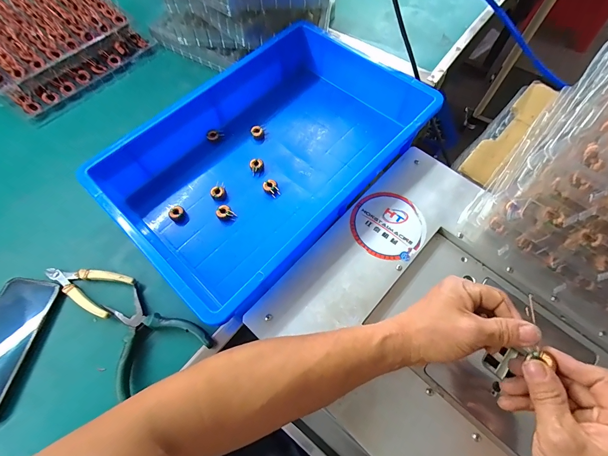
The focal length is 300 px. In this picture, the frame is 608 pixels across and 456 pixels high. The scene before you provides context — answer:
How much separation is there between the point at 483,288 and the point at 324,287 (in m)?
0.166

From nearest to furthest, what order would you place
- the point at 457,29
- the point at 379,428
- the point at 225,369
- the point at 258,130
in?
the point at 225,369, the point at 379,428, the point at 258,130, the point at 457,29

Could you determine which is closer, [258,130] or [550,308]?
[550,308]

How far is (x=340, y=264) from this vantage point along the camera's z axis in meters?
0.378

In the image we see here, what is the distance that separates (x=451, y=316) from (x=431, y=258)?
0.134 m

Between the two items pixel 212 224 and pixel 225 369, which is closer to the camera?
pixel 225 369

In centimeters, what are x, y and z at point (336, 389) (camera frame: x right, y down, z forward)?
(3.1, 15.2, 28.6)

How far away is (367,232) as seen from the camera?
395 millimetres

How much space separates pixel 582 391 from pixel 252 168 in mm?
449

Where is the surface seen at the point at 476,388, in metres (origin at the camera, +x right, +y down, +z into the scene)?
(0.214, 0.199, 0.377)

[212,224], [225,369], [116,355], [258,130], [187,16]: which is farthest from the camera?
[187,16]

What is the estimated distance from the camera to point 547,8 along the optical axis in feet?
3.194

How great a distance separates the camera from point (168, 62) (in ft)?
2.245

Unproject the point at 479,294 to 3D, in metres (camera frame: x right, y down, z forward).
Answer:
(0.167, 0.063, 0.288)

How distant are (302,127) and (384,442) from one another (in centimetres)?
45.1

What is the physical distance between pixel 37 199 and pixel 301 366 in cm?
50.6

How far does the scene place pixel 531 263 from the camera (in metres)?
0.369

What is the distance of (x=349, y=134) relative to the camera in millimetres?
513

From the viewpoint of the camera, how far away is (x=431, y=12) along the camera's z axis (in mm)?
669

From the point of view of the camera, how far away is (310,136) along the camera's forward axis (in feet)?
1.683

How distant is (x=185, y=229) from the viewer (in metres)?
0.439

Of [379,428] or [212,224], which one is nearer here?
[379,428]

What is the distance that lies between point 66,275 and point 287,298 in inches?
11.94
